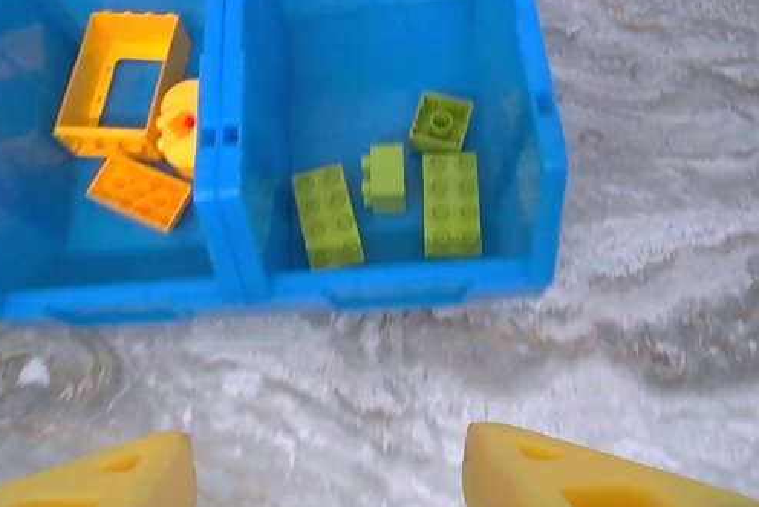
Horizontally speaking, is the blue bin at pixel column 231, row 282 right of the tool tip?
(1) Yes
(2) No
2
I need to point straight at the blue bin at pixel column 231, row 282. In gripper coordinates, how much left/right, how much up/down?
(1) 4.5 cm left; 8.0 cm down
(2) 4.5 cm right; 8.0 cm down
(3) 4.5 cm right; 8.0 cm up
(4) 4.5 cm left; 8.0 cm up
1
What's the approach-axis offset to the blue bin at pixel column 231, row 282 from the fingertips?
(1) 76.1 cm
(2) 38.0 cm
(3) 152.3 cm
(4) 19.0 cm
4
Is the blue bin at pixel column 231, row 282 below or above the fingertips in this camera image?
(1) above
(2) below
1
